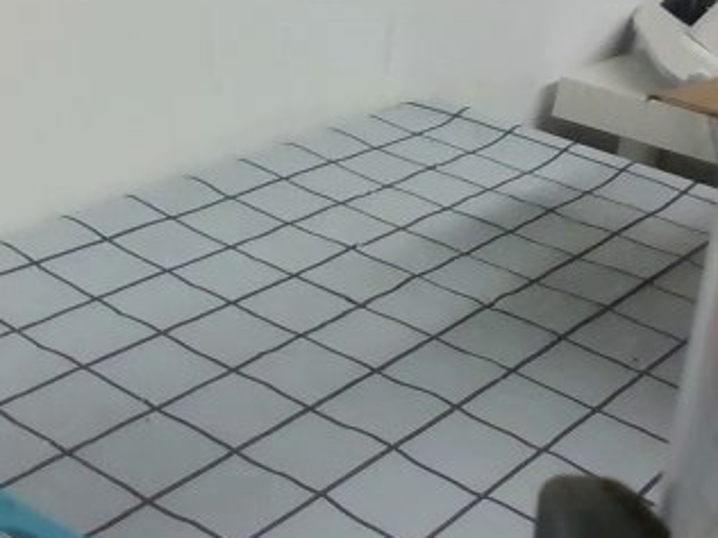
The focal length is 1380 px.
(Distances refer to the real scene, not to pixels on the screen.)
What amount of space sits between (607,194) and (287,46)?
26.1cm

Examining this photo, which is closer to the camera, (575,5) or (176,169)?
(176,169)

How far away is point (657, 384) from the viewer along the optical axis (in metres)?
0.674

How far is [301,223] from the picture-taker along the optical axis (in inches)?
30.86

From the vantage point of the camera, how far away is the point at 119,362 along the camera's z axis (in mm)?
590

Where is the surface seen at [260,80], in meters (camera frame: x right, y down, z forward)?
(-0.056, -0.108, 0.785)

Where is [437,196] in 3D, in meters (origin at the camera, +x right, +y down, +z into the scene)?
(0.049, -0.045, 0.868)

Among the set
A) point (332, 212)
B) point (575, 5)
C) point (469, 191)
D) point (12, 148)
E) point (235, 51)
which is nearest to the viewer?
point (12, 148)

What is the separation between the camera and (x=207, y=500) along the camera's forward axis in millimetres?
507

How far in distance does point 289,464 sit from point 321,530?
0.145ft

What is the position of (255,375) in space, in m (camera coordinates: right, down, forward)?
(-0.045, 0.047, 0.603)

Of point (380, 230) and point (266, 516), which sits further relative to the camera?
point (380, 230)

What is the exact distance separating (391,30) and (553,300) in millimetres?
236

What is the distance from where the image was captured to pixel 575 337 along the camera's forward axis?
0.707 m

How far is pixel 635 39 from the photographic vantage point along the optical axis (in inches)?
47.78

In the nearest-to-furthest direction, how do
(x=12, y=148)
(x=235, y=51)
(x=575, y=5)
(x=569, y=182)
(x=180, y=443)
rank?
(x=180, y=443), (x=12, y=148), (x=235, y=51), (x=569, y=182), (x=575, y=5)

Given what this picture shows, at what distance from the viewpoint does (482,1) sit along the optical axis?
0.979m

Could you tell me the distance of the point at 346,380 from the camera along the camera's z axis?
0.615 m

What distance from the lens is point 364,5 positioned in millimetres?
848

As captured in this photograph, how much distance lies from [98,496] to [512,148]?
0.566 meters

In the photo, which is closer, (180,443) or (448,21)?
(180,443)

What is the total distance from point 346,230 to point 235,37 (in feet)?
0.415

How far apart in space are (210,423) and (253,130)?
280mm
